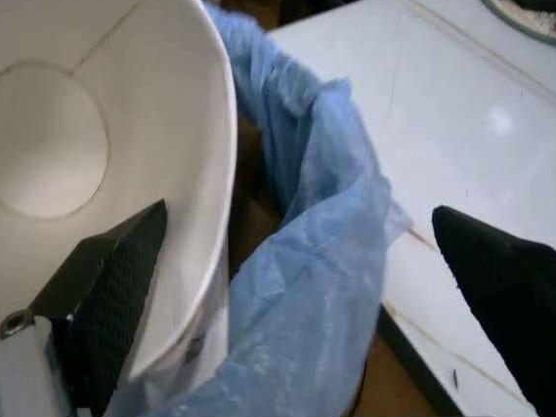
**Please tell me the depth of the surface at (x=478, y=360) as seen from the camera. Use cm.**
Around 27 cm

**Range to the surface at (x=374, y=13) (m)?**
Around 0.52 m

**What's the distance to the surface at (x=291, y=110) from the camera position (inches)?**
Around 9 in

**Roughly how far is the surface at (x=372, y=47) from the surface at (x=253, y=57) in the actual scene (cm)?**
Around 29 cm

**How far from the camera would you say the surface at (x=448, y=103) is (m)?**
Around 0.44 m

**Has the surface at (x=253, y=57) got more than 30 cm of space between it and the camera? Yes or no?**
No

